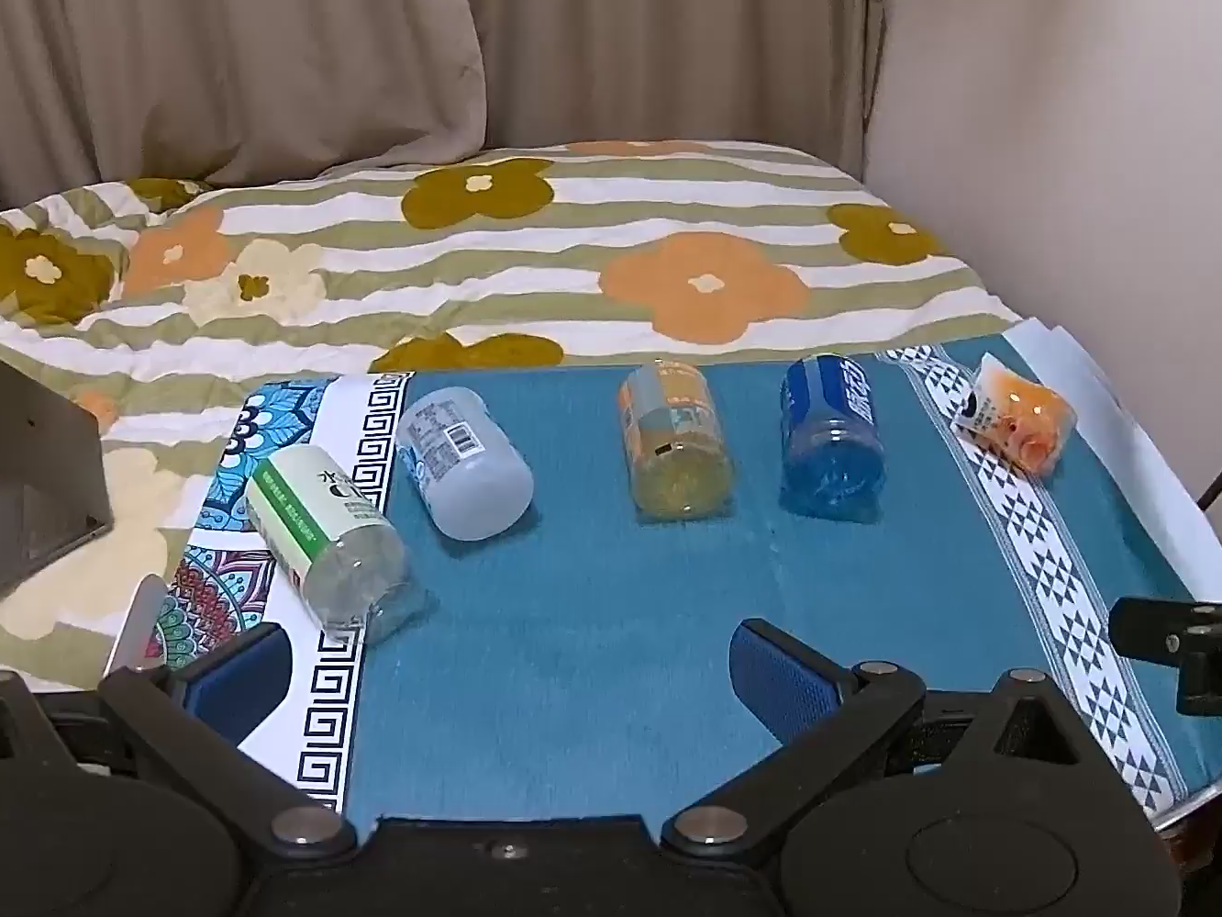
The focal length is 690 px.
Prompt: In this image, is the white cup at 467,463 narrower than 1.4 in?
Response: No.

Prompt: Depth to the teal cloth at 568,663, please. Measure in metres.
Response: 0.337 m.

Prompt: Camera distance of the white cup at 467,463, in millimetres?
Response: 357 mm.

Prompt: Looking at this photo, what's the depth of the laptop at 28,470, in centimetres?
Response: 60.7 cm.

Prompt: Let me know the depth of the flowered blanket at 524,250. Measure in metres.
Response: 0.981 m.

